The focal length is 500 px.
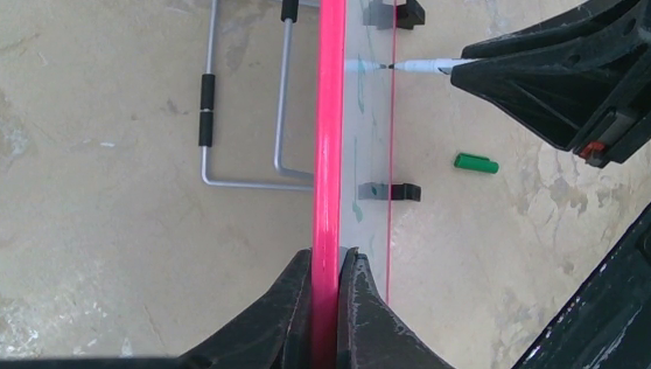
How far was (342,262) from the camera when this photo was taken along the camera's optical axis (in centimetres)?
12.8

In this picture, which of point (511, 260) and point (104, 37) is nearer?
point (104, 37)

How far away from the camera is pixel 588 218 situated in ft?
1.586

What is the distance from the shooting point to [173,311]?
38.3 centimetres

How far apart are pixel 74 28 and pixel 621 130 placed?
1.188 ft

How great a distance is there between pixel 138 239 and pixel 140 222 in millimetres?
13

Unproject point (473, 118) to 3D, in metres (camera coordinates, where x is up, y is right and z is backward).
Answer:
(0.060, 0.136, -0.451)

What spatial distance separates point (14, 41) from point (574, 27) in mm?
360

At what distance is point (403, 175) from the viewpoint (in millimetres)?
432

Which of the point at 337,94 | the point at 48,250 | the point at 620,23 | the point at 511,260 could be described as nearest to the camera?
the point at 337,94

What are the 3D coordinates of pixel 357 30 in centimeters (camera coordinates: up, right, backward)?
(4.4, 0.9, -14.2)

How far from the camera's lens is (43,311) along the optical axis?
14.17 inches

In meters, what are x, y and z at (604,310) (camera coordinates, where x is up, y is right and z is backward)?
(-0.125, 0.278, -0.480)

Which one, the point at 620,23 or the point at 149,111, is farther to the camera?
the point at 149,111

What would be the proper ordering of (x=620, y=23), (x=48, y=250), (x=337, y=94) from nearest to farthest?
(x=337, y=94)
(x=620, y=23)
(x=48, y=250)

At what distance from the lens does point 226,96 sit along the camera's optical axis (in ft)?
1.295

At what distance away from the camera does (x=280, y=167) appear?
40.2 cm

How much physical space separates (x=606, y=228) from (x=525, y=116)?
0.276m

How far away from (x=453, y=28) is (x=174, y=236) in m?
0.299

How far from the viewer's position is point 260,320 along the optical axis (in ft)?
0.307

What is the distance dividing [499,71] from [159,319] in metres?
0.294

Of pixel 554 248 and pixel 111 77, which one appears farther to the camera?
pixel 554 248

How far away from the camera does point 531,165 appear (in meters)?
0.467
